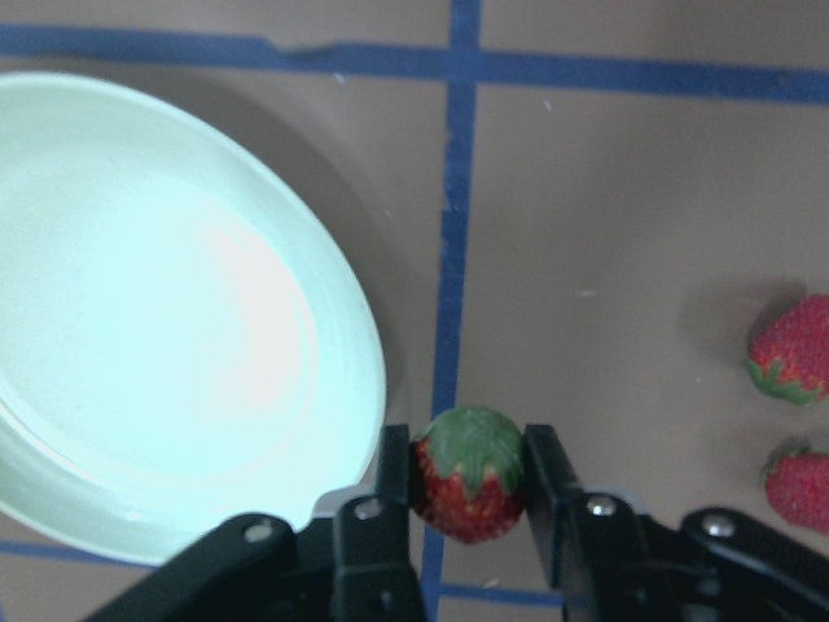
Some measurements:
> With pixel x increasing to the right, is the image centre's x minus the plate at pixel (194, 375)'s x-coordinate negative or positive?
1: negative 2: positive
2
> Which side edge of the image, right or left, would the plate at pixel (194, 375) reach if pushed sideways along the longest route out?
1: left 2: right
2
